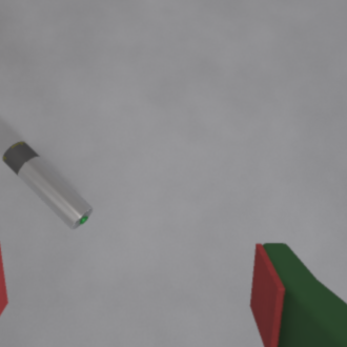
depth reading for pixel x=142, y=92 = 196 mm.
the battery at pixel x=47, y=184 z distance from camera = 164 mm.
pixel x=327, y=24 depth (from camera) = 219 mm.
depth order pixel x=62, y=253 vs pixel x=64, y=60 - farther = Pixel x=64, y=60.
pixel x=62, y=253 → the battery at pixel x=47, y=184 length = 35 mm.
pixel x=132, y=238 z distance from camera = 175 mm.
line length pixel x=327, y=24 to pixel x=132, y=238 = 177 mm.
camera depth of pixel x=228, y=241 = 179 mm.
